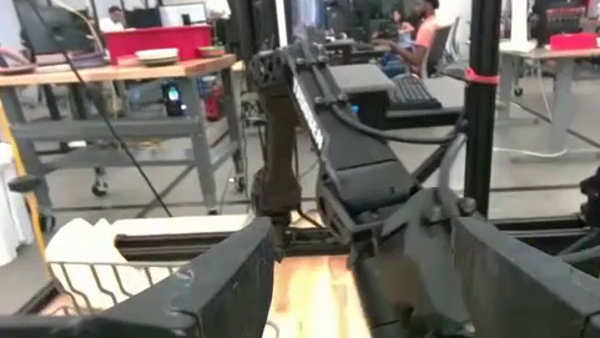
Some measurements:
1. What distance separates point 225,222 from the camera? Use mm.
Relative to the camera, point 225,222 sits at a depth of 901 millimeters.
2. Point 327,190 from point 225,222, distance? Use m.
Point 327,190 and point 225,222 sit about 0.608 meters from each other.
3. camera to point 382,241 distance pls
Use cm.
The camera is separated from point 382,241 by 27.5 centimeters.
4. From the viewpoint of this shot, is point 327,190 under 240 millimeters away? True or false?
False
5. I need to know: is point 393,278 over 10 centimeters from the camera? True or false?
True
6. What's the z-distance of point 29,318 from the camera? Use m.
Point 29,318 has a depth from the camera of 0.039 meters.
